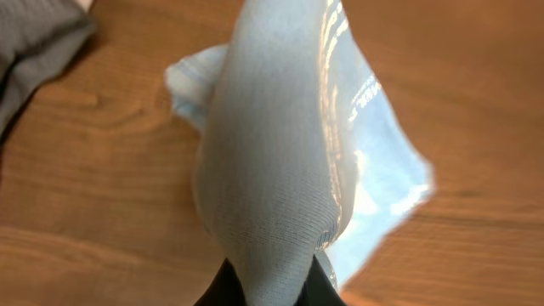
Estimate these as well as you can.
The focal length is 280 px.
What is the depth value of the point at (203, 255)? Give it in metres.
Maybe 0.241 m.
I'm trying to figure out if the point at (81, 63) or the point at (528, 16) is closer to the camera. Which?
It looks like the point at (81, 63) is nearer.
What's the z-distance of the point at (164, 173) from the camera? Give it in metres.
Its depth is about 0.239 m.
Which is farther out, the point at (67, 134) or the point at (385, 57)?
The point at (385, 57) is deeper.
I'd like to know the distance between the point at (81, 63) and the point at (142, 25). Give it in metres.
Around 0.061 m, point to point.
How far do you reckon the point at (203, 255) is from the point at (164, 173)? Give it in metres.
roughly 0.079 m
